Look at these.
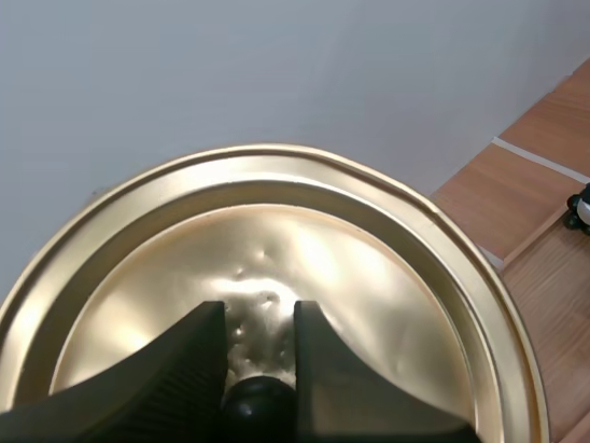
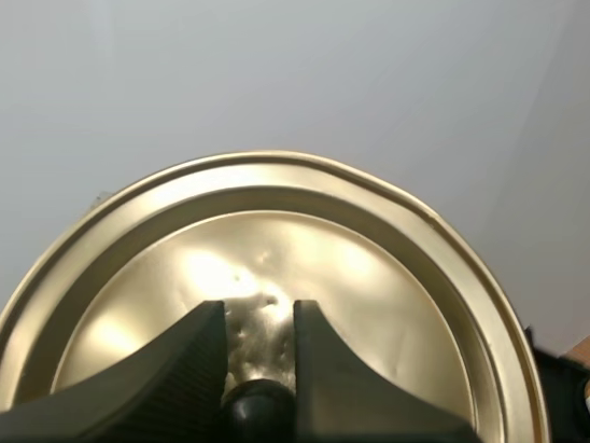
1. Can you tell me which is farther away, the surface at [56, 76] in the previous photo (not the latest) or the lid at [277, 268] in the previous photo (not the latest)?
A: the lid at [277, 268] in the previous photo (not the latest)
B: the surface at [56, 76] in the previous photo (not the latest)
B
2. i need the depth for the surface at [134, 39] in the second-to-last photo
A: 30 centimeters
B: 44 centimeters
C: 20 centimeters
A
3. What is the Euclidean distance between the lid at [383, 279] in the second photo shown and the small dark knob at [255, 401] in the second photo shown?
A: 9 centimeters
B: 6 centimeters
B
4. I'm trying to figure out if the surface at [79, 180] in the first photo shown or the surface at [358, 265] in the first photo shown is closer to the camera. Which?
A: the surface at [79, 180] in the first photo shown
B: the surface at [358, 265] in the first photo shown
B
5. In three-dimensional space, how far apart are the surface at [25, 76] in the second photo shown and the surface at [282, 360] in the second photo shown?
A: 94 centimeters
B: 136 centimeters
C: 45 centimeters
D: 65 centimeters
C
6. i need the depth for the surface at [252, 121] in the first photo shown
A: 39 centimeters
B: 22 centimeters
A
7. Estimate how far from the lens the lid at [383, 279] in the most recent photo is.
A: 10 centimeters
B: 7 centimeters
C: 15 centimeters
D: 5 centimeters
C
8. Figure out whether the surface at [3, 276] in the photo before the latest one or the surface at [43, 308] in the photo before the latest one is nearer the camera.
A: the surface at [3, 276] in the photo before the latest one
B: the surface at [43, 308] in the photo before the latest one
B
